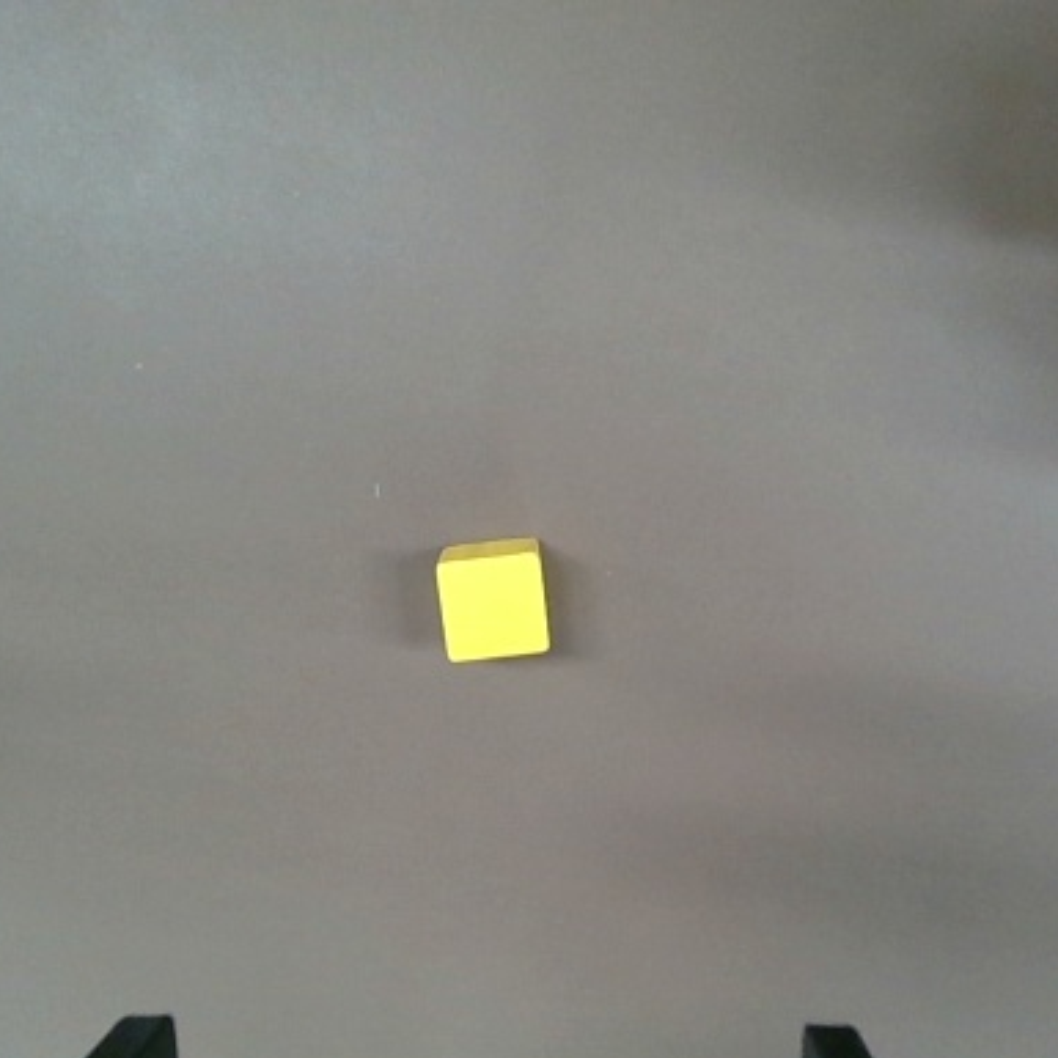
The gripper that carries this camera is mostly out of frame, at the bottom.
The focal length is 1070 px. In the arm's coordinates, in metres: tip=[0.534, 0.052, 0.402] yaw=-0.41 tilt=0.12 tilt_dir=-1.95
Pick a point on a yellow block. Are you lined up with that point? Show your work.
Yellow block: pixel (493, 578)
Spot straight below the gripper: (536, 613)
Gap right in the picture ≈ -0.021 m
Gap up in the picture ≈ 0.017 m
Picture right, in the arm's axes = (cos(yaw), sin(yaw)) = (cos(-0.41), sin(-0.41)) = (0.917, -0.399)
Picture up, in the arm's axes = (-sin(yaw), cos(yaw)) = (0.399, 0.917)
Move = gap right × picture right + gap up × picture up = -0.021 × (0.917, -0.399) + 0.017 × (0.399, 0.917) = (-0.012, 0.024) m
New position = tip + move = (0.534, 0.052) + (-0.012, 0.024) = (0.522, 0.076) m
Length of the move = √((-0.012)² + 0.024²) = 0.027 m
Lined up (within 0.02 m)? 0.027 ≥ 0.02, so no
